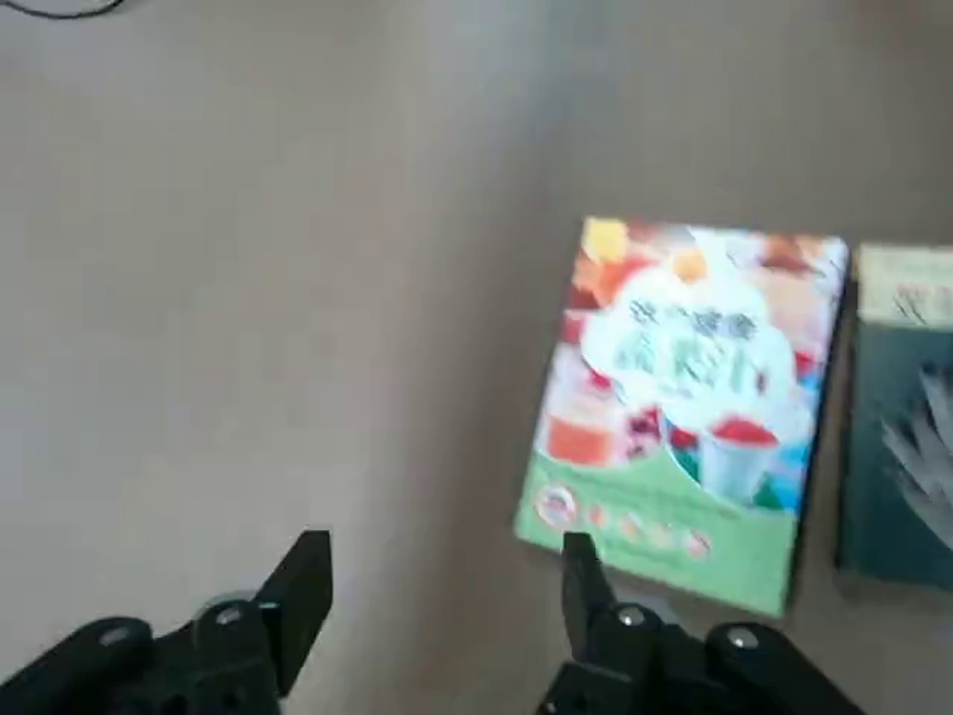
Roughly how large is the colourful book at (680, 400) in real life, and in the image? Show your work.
Real size ≈ 23.9 cm
Edge pixels: (648, 576), (712, 229)
Size in the image = sqrt((712 - 648)^2 + (576 - 229)^2) = 353 px
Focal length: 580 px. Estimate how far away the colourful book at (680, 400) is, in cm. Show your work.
Depth = focal length * real size / size in the image = 580 * 23.9 / 353 = 39.3 cm
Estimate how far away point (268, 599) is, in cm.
11.2
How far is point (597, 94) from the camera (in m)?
0.460
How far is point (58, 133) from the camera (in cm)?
64.0
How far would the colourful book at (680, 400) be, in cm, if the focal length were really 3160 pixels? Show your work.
Depth = focal length * real size / size in the image = 3160 * 23.9 / 353 = 213.9 cm
